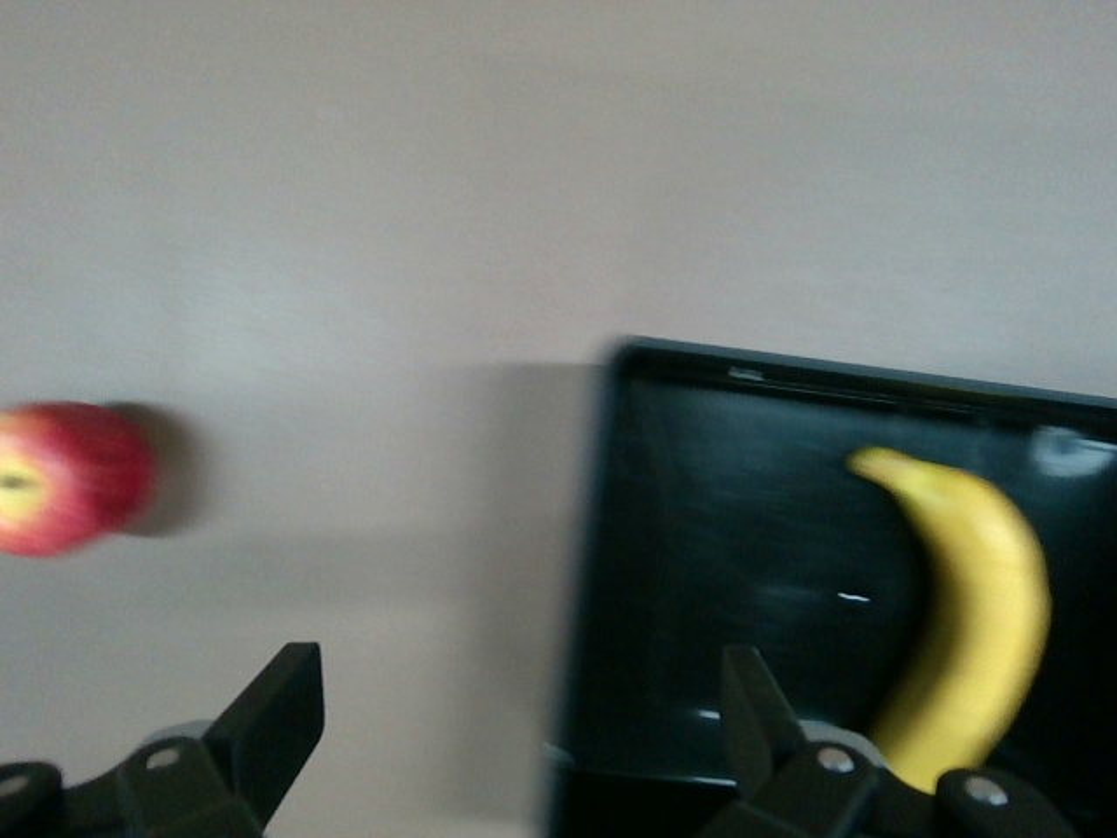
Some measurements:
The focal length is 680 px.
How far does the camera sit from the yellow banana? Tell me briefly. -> About 32.2 cm.
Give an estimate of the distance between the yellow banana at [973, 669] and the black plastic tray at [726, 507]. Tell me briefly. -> Roughly 13.8 cm.
